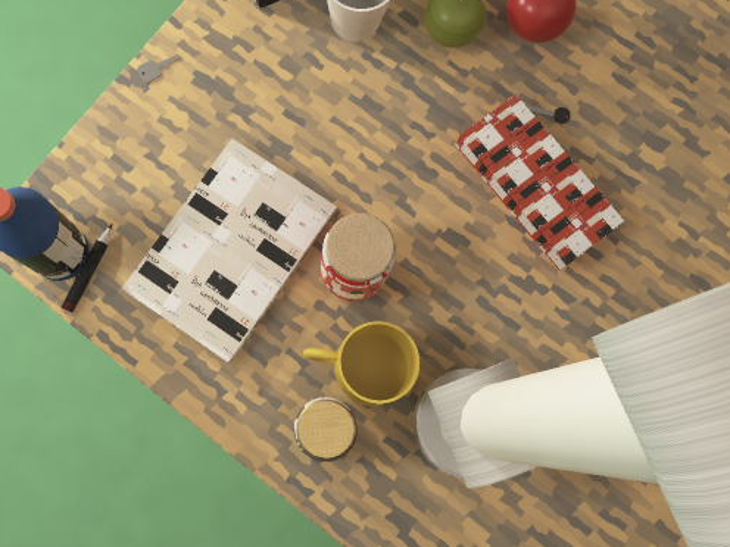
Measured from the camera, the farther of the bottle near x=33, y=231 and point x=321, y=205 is point x=321, y=205.
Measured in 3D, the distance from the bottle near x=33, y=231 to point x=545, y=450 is 51.5 cm.
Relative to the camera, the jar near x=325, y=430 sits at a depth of 81.7 cm.
